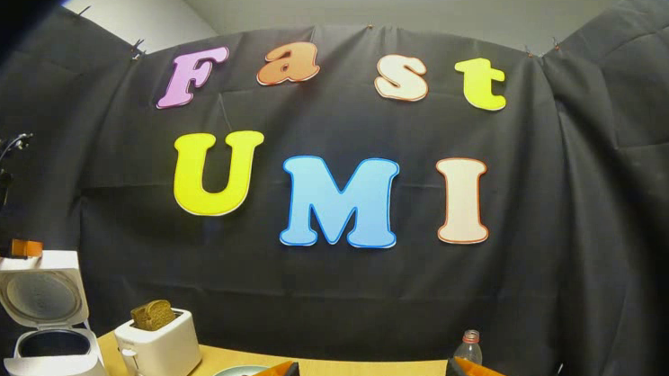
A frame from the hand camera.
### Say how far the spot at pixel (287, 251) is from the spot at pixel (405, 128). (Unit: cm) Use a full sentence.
The real-world distance between the spot at pixel (287, 251) and the spot at pixel (405, 128) is approximately 58 centimetres.

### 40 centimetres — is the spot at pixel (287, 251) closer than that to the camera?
No

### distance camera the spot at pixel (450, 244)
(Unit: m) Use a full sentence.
The depth of the spot at pixel (450, 244) is 0.80 metres.

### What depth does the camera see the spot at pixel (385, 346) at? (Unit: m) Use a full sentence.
The spot at pixel (385, 346) is at a depth of 0.74 metres.

